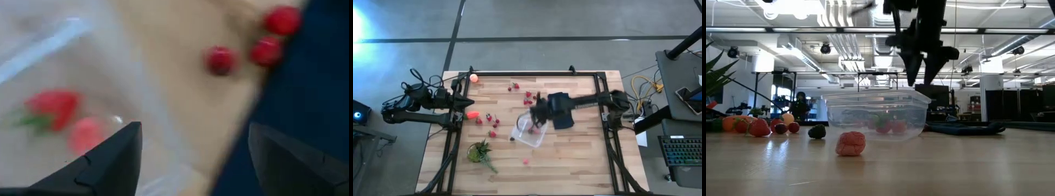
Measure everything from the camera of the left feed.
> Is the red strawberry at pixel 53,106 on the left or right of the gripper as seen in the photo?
left
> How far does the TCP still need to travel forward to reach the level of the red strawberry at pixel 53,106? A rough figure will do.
around 4 inches
